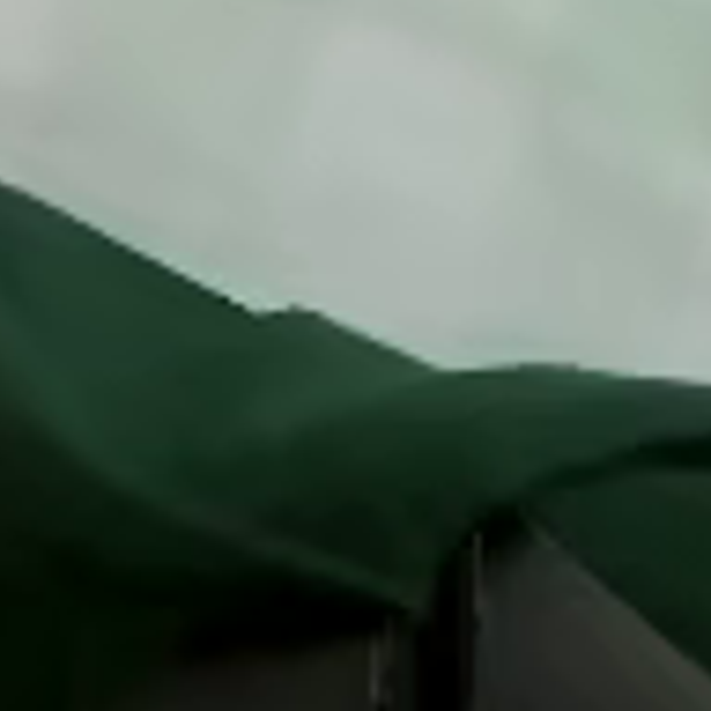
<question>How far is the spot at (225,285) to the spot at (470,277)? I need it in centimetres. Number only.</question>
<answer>4.3</answer>
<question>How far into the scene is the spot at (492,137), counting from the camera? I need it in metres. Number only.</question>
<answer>0.306</answer>
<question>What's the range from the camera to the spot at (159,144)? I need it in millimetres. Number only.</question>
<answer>288</answer>
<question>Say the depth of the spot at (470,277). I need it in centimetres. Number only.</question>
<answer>30.6</answer>
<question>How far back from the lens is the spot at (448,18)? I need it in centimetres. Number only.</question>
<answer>30.2</answer>
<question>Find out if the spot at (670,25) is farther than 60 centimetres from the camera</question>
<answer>no</answer>
